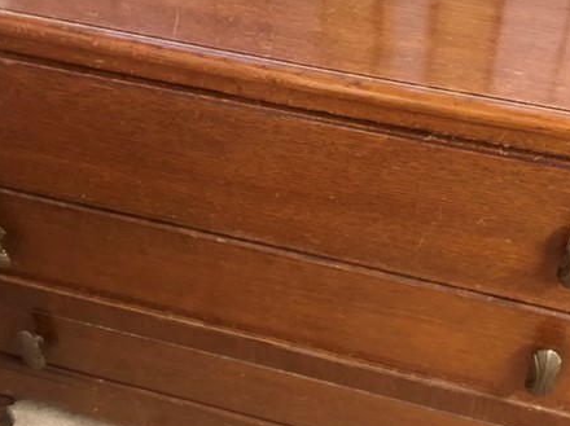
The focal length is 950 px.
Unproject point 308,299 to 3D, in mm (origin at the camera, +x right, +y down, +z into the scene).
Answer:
(24, 88, 957)

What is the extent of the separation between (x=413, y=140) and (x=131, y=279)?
404 mm

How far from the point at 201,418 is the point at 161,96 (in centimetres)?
53

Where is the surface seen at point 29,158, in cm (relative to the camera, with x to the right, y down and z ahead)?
(-25, -5, 93)

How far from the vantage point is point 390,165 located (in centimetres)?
79

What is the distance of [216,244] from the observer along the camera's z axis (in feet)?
3.08

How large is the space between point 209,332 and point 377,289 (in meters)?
0.24

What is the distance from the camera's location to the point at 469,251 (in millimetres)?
836

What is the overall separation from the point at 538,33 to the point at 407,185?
164 mm

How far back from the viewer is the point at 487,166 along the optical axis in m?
0.76

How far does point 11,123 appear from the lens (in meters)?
0.90

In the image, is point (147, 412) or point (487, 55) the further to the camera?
point (147, 412)

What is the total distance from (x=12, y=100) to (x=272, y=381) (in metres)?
0.44

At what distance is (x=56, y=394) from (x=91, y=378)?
77 millimetres

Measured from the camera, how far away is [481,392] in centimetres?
98

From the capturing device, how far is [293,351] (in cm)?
103

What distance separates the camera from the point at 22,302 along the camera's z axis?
114cm

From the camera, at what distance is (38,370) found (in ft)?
4.10

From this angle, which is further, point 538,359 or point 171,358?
point 171,358

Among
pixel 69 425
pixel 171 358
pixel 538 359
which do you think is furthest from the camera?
pixel 69 425

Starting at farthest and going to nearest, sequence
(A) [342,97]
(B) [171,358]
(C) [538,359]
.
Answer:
(B) [171,358], (C) [538,359], (A) [342,97]

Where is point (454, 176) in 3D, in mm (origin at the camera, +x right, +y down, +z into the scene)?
(139, -30, 778)
